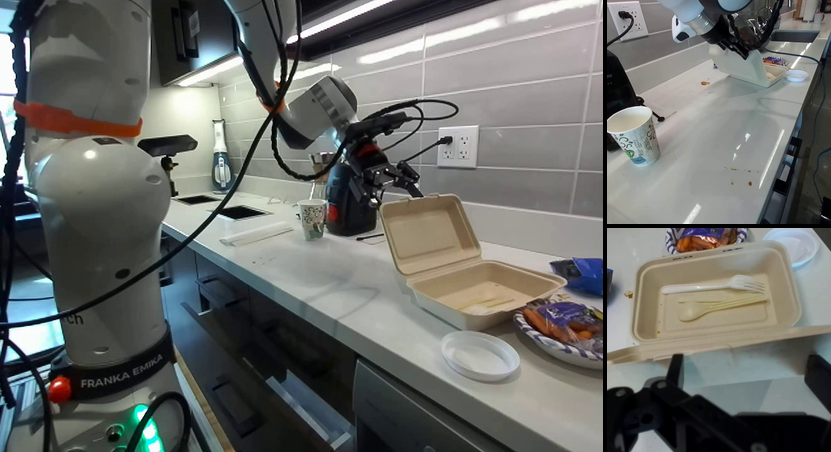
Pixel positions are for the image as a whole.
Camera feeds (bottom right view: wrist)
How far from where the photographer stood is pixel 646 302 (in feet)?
1.218

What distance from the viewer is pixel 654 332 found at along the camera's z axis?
37.2 centimetres

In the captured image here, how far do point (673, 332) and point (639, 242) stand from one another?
10.67 inches

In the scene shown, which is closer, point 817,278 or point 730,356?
point 730,356

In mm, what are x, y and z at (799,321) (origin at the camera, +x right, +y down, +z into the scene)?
(120, -28, 352)

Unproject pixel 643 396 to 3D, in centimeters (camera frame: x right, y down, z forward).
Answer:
(-3.8, 2.8, 11.1)

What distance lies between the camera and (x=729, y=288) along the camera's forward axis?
394 millimetres

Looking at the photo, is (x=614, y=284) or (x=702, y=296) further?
(x=614, y=284)

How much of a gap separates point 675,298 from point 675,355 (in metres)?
0.272

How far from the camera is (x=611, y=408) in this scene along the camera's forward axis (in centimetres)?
9.4

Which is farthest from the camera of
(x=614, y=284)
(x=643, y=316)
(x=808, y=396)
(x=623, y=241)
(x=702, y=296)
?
(x=623, y=241)

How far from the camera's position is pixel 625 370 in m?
0.159

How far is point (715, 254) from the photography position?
0.375m

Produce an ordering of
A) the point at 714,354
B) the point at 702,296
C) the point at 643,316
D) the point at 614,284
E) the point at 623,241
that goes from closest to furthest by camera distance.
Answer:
the point at 714,354 < the point at 643,316 < the point at 702,296 < the point at 614,284 < the point at 623,241

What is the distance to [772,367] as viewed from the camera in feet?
0.540

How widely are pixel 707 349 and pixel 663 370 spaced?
37 mm

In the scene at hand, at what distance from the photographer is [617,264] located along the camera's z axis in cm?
47.9

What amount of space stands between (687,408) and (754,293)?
318 millimetres

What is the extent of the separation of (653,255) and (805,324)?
333 mm

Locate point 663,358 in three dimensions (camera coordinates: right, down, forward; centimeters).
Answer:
(-3.8, 1.3, 15.4)

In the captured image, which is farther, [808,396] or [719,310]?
[719,310]

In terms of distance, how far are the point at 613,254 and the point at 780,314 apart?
393mm

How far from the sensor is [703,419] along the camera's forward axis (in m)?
0.084
